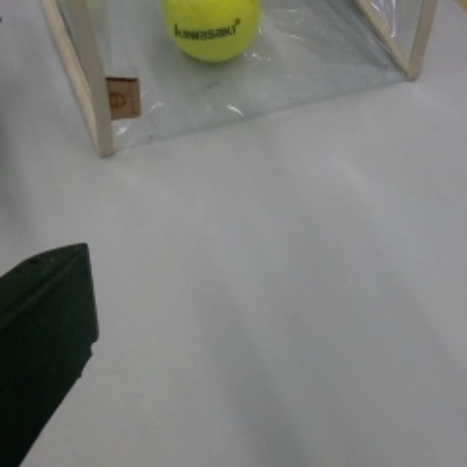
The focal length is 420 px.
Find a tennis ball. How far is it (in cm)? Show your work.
Location: (211, 24)
Edge pixels: (168, 31), (255, 31)
Size in the image = 255 - 168 = 87 px
Actual size ≈ 5.9 cm
Depth = focal length * actual size / size in the image = 420 * 5.9 / 87 = 28.5 cm
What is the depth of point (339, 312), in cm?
24.6
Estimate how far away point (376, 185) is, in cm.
28.8
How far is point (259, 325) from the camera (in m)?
0.236
